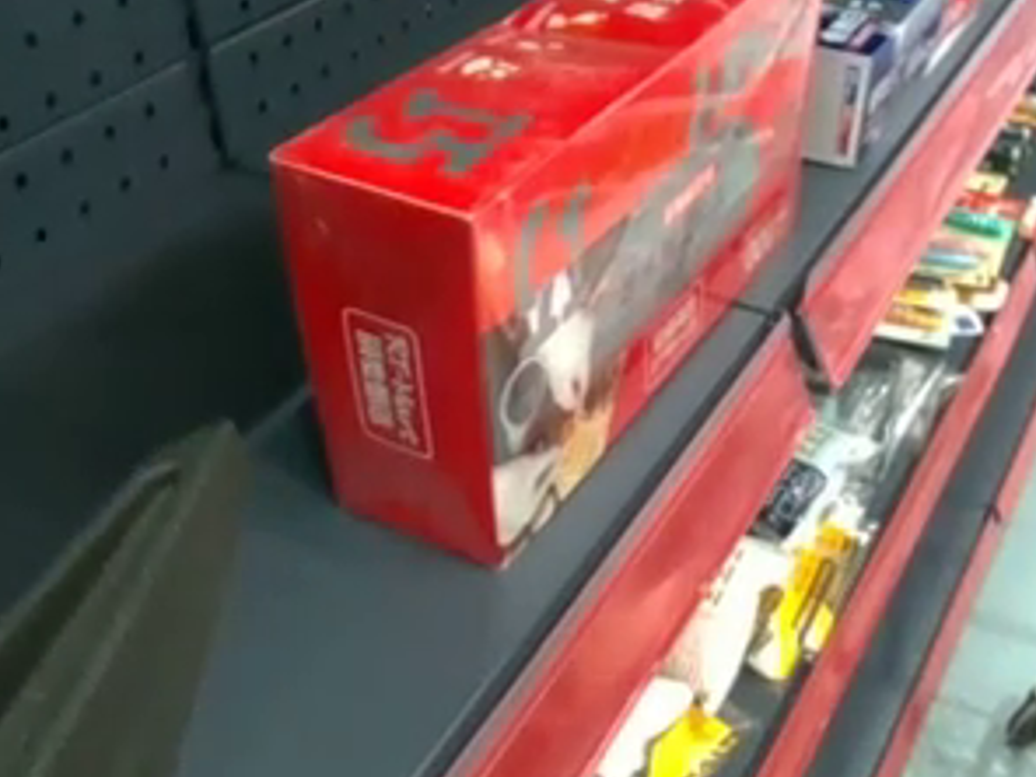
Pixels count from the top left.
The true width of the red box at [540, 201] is 13 cm.
